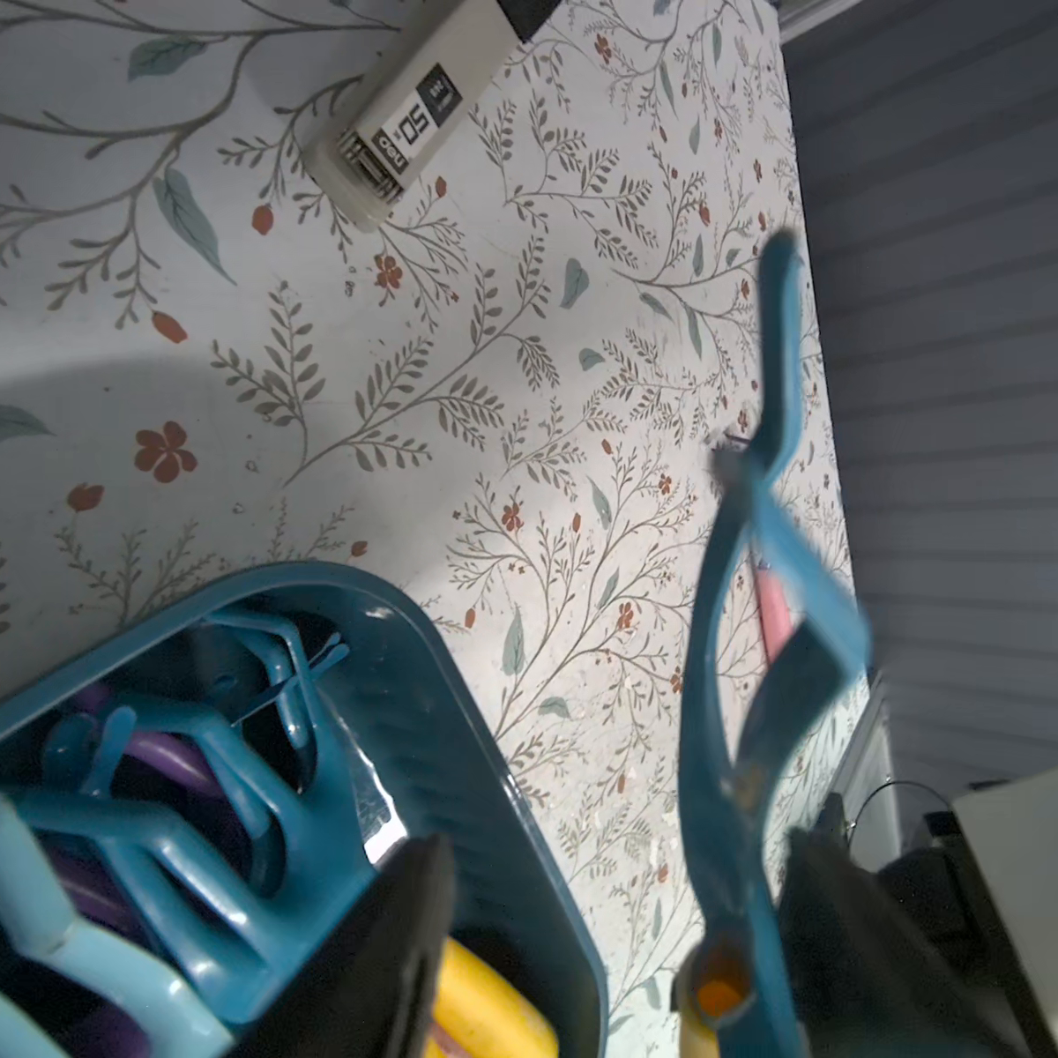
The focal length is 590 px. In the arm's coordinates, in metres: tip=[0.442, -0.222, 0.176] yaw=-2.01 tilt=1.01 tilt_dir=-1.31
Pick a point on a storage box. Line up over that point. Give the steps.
Storage box: at (460, 715)
Where the gripper would land: (268, 738)
Error right in the picture ≈ 0.045 m
Error up in the picture ≈ 0.005 m
Picture right, in the arm's axes = (cos(yaw), sin(yaw)) = (cos(-2.01), sin(-2.01)) = (-0.425, -0.905)
Picture up, in the arm's axes = (-sin(yaw), cos(yaw)) = (0.905, -0.425)
Move = error right * picture right + error up * picture up = 0.045 * (-0.425, -0.905) + 0.005 * (0.905, -0.425) = (-0.015, -0.043) m
Target = tip + move = (0.442, -0.222) + (-0.015, -0.043) = (0.427, -0.265) m
Distance to move = sqrt((-0.015)^2 + (-0.043)^2) = 0.046 m
Lined up to begin with (within 0.02 m)? 0.046 >= 0.02, so no
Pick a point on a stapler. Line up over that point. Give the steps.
Stapler: at (405, 129)
Where the gripper would land: (268, 738)
Error right in the picture ≈ 0.025 m
Error up in the picture ≈ 0.192 m
Picture right, in the arm's axes = (cos(yaw), sin(yaw)) = (cos(-2.01), sin(-2.01)) = (-0.425, -0.905)
Picture up, in the arm's axes = (-sin(yaw), cos(yaw)) = (0.905, -0.425)
Move = error right * picture right + error up * picture up = 0.025 * (-0.425, -0.905) + 0.192 * (0.905, -0.425) = (0.163, -0.104) m
Target = tip + move = (0.442, -0.222) + (0.163, -0.104) = (0.605, -0.326) m
Distance to move = sqrt(0.163^2 + (-0.104)^2) = 0.193 m
Lined up to begin with (within 0.02 m)? 0.193 >= 0.02, so no
